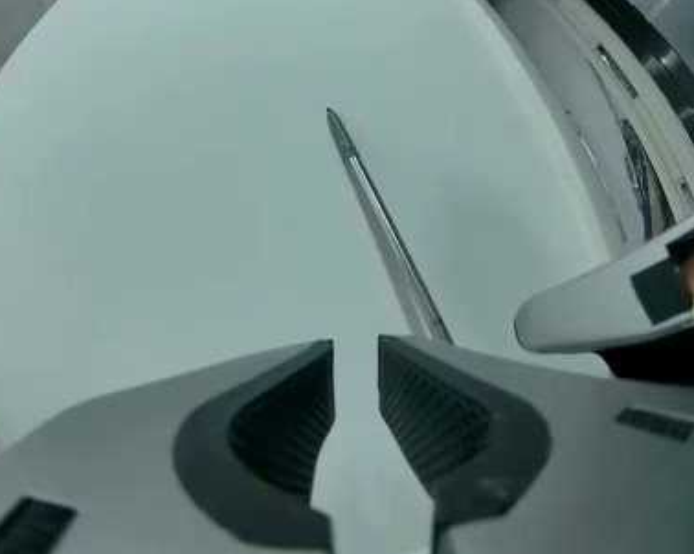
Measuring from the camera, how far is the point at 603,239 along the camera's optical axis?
14.88 inches

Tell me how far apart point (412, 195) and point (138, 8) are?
82.7 centimetres

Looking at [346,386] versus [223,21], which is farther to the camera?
[223,21]

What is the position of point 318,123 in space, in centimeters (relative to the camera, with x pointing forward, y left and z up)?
(37.5, 4.6, 23.1)

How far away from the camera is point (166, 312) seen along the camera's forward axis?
306 mm

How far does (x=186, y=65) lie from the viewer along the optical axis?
369mm

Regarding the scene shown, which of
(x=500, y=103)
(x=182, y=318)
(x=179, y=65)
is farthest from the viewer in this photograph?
(x=500, y=103)

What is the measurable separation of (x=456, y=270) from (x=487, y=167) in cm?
19.3

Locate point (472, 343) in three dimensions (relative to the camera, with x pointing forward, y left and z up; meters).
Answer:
(0.343, -0.158, -0.091)

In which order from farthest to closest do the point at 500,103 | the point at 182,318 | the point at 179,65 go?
the point at 500,103 > the point at 179,65 > the point at 182,318

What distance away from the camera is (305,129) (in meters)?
0.370

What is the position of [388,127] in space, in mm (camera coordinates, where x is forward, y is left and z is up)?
(389, -66, 234)

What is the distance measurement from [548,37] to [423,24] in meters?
1.663

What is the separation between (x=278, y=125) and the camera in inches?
14.40

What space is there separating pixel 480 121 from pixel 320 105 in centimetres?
29.5

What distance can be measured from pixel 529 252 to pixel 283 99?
46.0 centimetres

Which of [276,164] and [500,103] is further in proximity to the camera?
[500,103]

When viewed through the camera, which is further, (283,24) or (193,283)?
(283,24)

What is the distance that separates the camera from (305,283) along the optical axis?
1.090 feet

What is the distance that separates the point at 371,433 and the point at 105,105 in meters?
0.647

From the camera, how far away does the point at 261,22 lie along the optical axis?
41.2 cm

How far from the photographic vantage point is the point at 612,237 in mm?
379

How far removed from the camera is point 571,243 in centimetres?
39.1
